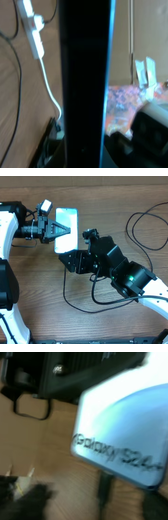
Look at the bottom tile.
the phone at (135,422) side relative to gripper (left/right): right
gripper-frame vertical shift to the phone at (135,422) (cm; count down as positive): -4.2
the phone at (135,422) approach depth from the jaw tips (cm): 0.9
